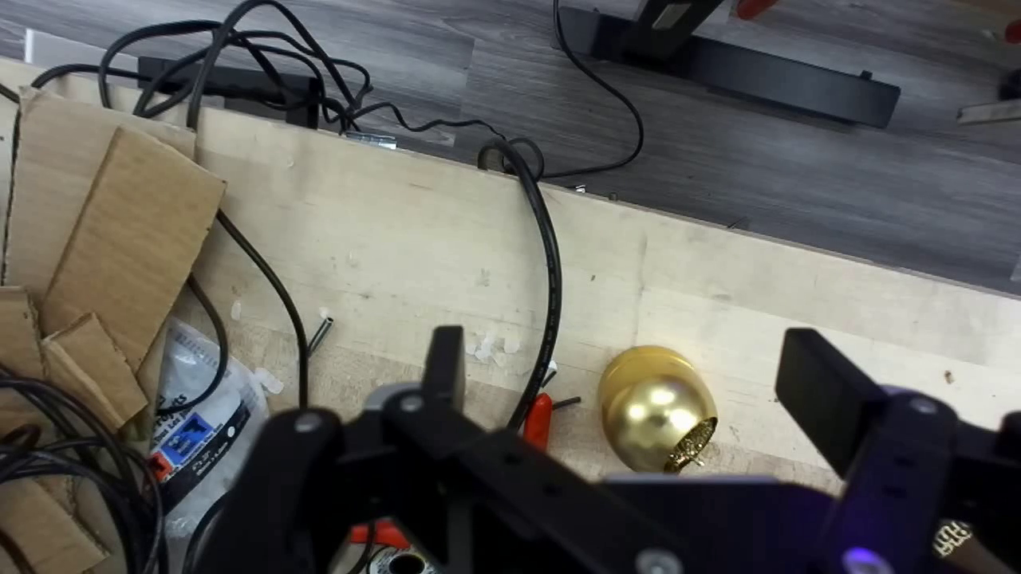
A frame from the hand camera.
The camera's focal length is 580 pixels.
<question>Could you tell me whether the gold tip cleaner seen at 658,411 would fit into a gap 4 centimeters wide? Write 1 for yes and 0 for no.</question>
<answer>0</answer>
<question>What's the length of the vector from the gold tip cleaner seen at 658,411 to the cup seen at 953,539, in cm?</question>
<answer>approximately 21 centimeters</answer>
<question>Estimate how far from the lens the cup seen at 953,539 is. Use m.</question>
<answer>approximately 0.35 meters</answer>
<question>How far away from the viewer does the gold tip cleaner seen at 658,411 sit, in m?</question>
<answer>approximately 0.32 meters</answer>
